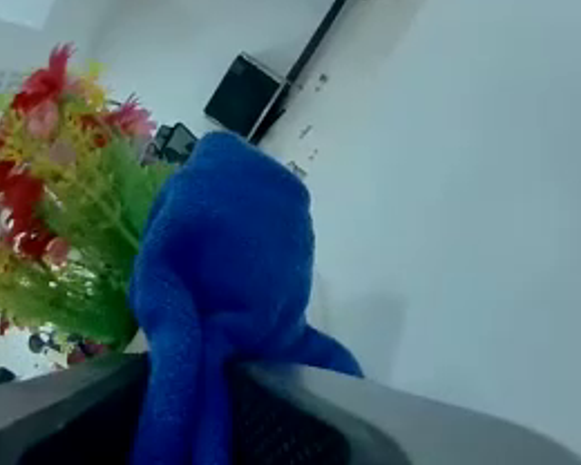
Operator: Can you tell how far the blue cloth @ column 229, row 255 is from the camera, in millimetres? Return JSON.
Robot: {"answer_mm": 103}
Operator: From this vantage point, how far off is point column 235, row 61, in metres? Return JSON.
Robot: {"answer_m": 3.438}
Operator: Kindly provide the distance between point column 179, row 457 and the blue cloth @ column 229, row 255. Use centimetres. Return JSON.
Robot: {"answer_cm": 5.8}
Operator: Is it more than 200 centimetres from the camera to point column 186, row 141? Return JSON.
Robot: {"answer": true}
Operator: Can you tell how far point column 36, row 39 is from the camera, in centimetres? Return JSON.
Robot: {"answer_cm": 209.5}
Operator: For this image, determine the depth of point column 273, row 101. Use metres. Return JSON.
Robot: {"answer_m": 3.677}
